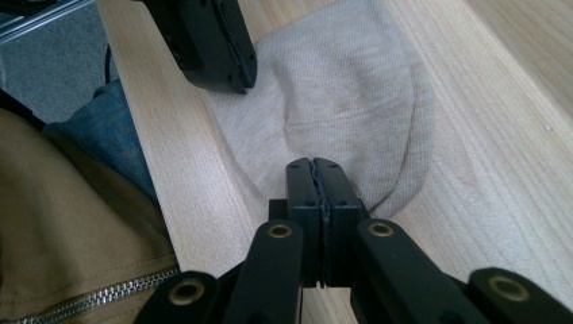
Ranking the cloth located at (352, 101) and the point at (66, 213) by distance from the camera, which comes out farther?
the point at (66, 213)

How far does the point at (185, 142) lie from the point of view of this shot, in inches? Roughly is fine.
5 in

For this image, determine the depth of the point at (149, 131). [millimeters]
142 mm

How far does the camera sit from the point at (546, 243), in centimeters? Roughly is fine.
11 cm

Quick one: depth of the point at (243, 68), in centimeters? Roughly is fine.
12 cm

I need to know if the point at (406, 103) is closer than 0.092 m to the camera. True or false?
false

